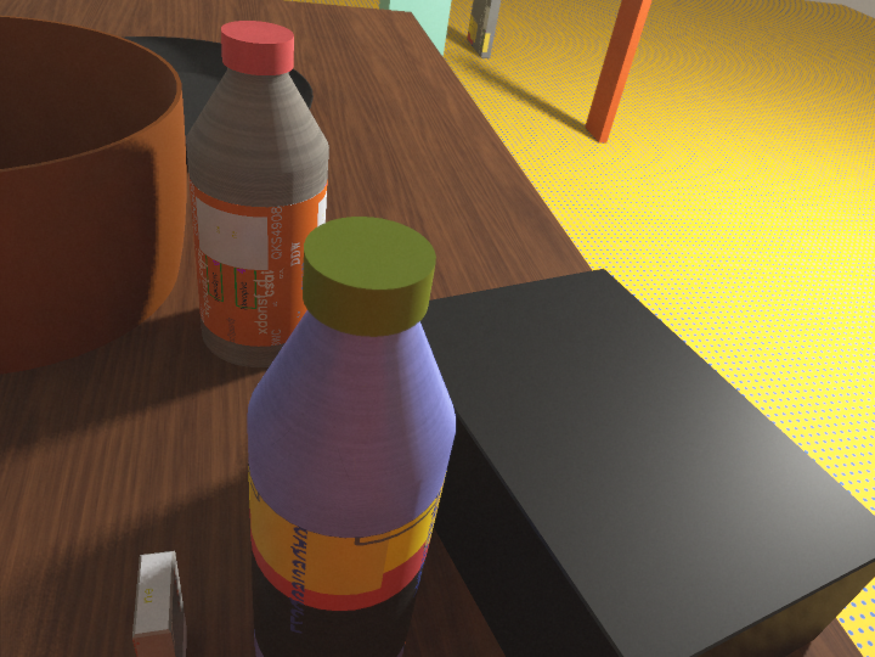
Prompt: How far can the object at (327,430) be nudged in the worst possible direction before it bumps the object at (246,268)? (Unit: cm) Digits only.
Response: 12.3

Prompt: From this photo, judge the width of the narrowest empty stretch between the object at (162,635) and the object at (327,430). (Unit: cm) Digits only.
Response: 2.4

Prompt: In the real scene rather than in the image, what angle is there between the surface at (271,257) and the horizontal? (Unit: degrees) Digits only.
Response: 90

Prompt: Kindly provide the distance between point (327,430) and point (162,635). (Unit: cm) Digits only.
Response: 9.5

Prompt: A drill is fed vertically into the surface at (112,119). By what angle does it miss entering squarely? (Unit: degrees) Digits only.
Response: 86

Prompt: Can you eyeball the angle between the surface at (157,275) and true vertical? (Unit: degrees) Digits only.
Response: 9

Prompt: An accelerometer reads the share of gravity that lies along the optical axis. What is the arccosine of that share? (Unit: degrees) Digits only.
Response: 52

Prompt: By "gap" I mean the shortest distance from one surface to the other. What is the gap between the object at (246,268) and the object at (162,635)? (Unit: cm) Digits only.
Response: 14.4

